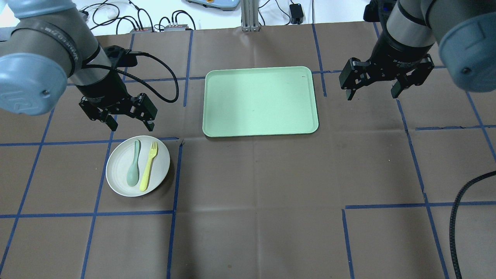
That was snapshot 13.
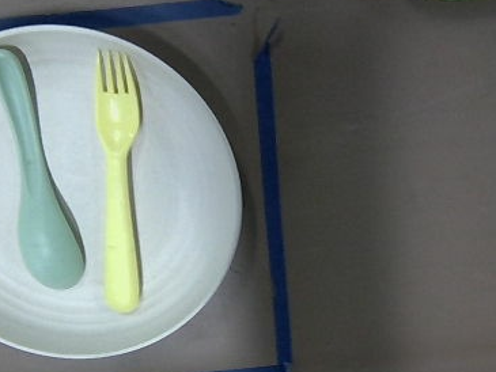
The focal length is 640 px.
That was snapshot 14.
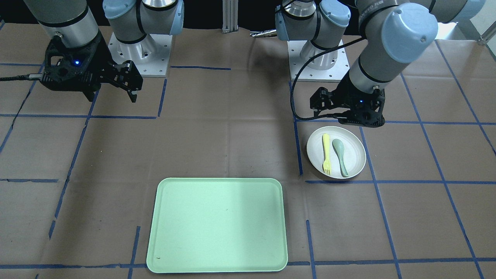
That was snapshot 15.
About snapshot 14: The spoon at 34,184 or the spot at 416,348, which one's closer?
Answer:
The spoon at 34,184
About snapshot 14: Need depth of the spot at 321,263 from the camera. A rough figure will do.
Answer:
0.41 m
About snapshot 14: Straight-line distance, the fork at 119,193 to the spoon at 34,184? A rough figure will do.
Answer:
0.05 m
